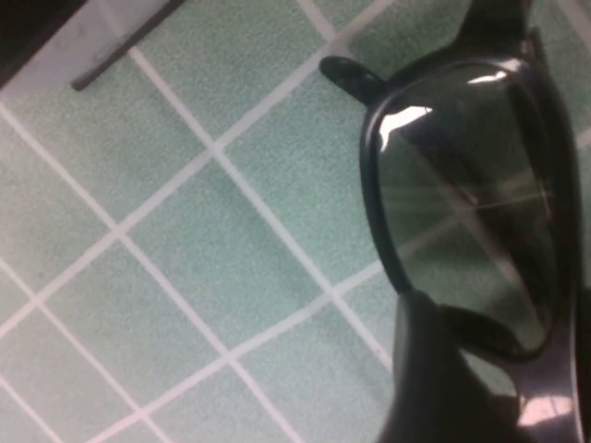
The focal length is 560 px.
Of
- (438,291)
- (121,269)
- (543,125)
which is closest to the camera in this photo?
(543,125)

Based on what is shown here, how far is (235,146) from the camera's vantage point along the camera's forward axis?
0.147m

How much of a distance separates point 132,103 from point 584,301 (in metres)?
0.119

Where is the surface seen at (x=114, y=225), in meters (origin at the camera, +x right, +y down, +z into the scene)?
(-0.052, -0.002, 0.165)

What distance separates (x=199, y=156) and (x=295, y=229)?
0.032 m

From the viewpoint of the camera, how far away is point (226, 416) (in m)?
0.181

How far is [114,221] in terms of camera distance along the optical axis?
16.5cm

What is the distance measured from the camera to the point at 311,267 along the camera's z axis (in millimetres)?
154

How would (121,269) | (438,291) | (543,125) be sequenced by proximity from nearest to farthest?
1. (543,125)
2. (438,291)
3. (121,269)

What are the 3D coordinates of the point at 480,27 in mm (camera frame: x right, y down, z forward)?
(40, -44, 122)

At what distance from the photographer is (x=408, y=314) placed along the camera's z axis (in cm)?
10.4

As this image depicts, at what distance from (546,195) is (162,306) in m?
0.111

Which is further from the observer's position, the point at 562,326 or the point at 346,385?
the point at 346,385

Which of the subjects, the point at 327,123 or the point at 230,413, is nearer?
the point at 327,123

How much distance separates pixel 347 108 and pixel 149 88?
5.2 cm

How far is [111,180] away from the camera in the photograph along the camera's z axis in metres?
0.160

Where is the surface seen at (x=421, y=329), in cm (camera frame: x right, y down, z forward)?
(2.2, 1.7, 9.8)

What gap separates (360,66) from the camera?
13.2 centimetres

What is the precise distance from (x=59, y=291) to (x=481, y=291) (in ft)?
0.417

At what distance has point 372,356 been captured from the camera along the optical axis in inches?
6.26

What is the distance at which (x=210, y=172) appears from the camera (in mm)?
151
